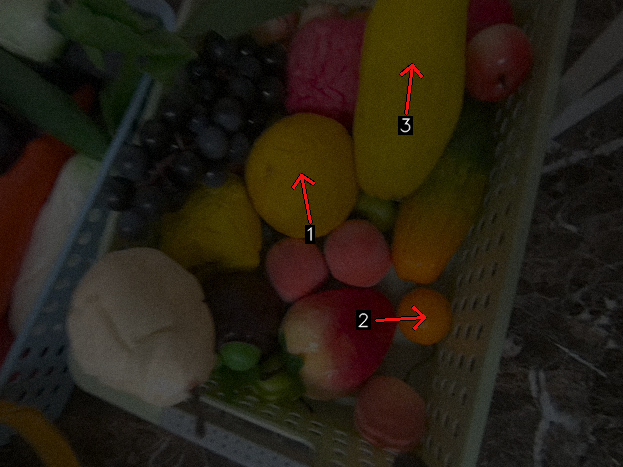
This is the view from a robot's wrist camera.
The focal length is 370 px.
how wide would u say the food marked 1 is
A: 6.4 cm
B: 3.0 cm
A
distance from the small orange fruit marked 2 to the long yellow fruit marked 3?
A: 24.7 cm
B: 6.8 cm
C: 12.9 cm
C
